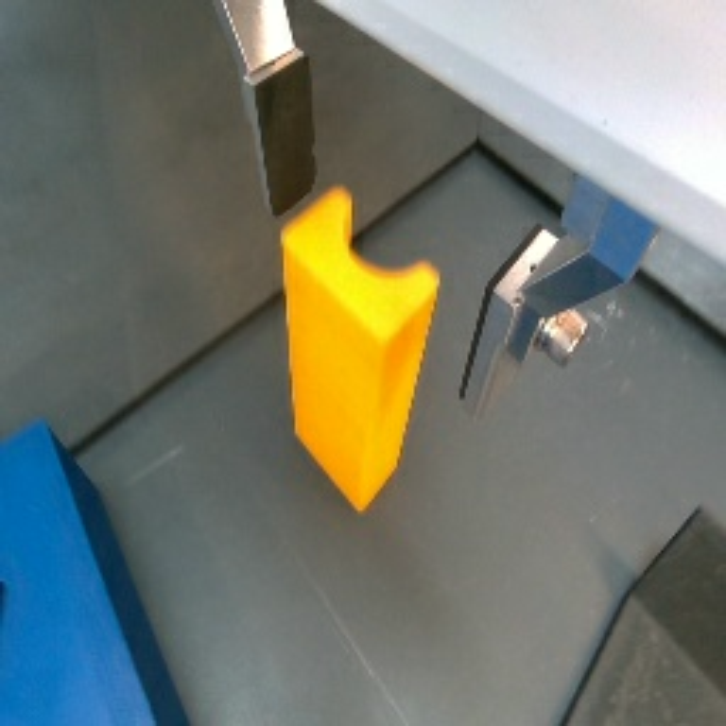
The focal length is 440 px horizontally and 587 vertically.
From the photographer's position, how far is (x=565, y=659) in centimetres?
18.8

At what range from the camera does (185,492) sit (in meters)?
0.211

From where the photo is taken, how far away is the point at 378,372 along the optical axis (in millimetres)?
140

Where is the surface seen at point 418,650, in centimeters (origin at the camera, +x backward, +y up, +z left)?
(-18.6, -9.1, -2.7)

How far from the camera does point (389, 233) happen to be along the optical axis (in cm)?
29.8

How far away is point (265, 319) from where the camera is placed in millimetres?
261

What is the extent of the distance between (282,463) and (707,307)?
26.2 centimetres

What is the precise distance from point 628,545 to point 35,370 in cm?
28.4

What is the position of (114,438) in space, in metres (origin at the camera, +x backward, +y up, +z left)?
(-0.221, -0.028, 0.121)

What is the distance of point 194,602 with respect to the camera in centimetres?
19.0

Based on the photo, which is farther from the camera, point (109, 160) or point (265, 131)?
point (109, 160)

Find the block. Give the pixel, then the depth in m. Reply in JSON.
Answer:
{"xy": [387, 279], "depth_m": 0.141}

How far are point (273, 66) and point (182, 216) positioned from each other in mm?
119

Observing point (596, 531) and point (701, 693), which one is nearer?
point (701, 693)

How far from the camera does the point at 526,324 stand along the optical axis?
0.371 ft

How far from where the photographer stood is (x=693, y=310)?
0.271 meters

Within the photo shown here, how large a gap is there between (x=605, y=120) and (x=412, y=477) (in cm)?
17.2

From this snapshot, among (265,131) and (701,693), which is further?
(701,693)
